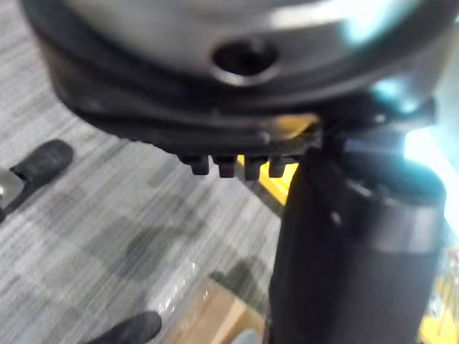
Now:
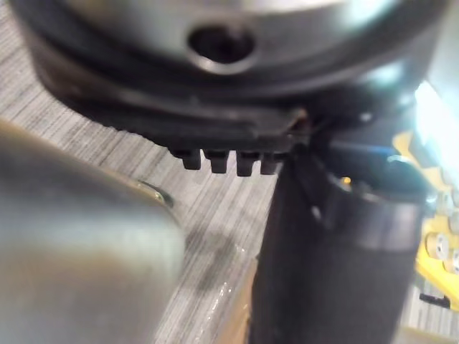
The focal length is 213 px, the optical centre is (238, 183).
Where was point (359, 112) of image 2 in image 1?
moved
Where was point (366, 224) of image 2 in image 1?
moved
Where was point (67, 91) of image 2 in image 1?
on the gripper
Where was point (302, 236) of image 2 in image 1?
on the gripper
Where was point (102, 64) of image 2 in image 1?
moved
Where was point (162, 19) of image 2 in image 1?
moved
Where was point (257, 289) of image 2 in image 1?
on the gripper
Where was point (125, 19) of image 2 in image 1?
moved
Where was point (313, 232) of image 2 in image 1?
on the gripper
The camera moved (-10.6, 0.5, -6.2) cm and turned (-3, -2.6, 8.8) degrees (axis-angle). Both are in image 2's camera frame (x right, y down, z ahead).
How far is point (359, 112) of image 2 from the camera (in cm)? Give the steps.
In image 1: it moved, so can't triangulate
Depth ≈ 5.2 cm
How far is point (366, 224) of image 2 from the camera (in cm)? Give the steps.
In image 1: it moved, so can't triangulate
Depth ≈ 4.6 cm
